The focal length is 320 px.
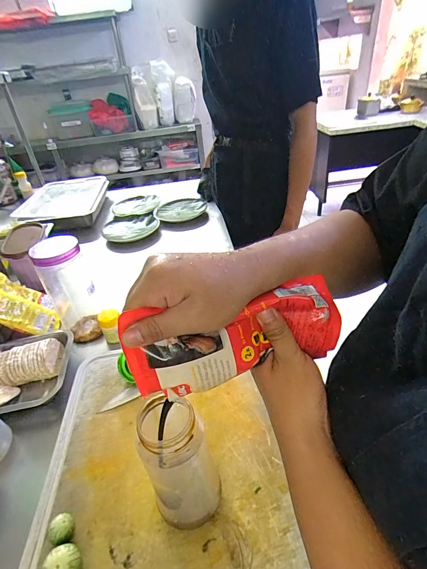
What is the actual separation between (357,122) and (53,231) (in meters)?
2.27

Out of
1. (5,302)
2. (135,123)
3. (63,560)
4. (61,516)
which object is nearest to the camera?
(63,560)

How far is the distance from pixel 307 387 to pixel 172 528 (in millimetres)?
260

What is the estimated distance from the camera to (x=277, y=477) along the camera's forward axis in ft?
1.34

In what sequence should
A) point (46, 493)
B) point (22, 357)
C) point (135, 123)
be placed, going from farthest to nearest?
1. point (135, 123)
2. point (22, 357)
3. point (46, 493)

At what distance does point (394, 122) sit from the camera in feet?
7.42

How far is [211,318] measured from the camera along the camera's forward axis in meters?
0.24

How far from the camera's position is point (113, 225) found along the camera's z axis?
3.499 ft

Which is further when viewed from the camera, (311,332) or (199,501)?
(199,501)

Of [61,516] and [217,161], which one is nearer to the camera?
[61,516]

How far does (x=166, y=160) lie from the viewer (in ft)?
8.18

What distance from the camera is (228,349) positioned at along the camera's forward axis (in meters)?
0.27

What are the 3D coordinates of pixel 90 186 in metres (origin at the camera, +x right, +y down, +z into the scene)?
(-0.481, -0.383, 1.260)

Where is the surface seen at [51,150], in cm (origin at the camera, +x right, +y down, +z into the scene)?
(-110.3, -91.4, 219.6)

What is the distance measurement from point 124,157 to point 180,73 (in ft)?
2.31

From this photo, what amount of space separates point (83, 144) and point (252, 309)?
8.069 ft

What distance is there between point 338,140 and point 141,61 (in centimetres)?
146.3

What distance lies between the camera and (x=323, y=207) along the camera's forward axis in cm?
255.0

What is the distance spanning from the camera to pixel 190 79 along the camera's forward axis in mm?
2245

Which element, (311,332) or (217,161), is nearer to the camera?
(311,332)

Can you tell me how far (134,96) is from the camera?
6.909 feet

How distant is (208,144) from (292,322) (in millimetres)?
2703

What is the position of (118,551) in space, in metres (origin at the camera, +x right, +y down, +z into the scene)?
(-0.107, 0.302, 0.363)
